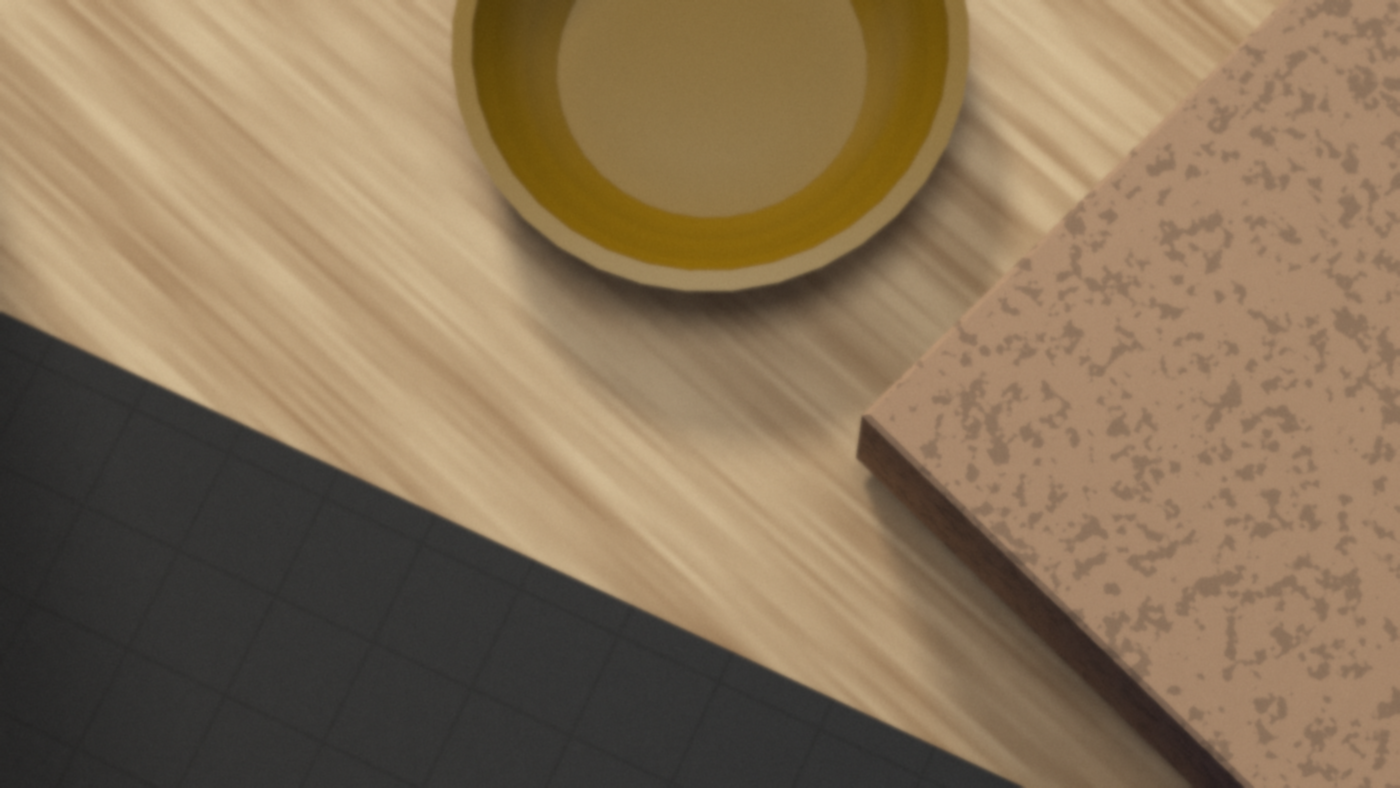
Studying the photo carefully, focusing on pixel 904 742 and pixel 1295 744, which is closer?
pixel 1295 744

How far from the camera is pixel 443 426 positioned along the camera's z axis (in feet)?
1.330

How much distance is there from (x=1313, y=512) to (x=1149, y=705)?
34 millimetres

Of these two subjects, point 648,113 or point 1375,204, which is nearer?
point 1375,204

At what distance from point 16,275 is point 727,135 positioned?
110 millimetres

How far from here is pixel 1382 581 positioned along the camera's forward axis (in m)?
0.363

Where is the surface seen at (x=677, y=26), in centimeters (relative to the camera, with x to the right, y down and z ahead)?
(-0.3, -5.6, 41.4)

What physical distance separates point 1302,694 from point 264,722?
0.148 m

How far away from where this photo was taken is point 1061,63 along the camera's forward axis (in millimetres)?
415

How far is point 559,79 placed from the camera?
0.412 metres

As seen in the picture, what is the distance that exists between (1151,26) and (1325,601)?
0.101 meters

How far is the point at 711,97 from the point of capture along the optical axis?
1.349 feet

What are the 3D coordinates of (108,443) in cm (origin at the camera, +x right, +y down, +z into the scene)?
(-8.8, 0.7, 40.4)

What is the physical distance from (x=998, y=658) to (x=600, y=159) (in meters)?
0.096

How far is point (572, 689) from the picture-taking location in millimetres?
394

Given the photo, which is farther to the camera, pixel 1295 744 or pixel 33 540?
pixel 33 540

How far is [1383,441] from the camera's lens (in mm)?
367

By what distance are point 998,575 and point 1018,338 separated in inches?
1.36

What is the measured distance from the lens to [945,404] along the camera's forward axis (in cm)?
37.0

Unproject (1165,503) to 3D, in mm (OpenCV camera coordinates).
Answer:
(63, 15, 366)

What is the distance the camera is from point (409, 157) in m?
0.415
